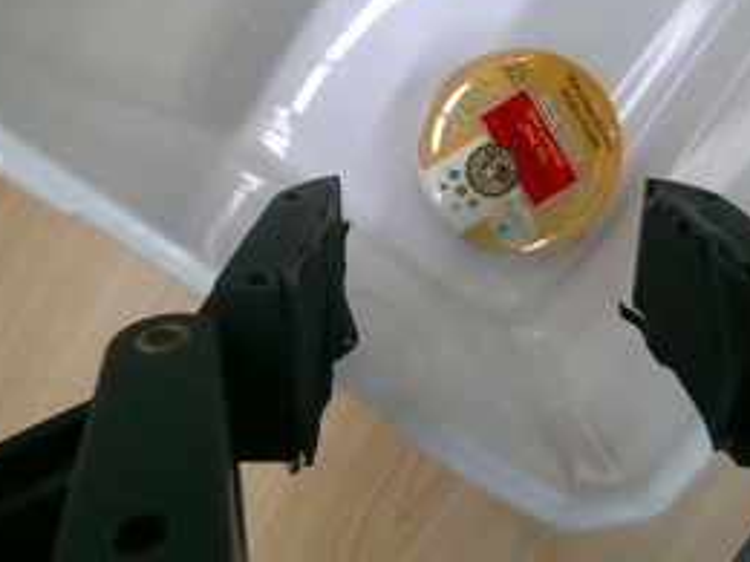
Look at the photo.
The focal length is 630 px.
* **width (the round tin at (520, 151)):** 7 cm
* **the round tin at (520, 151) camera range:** 21 cm
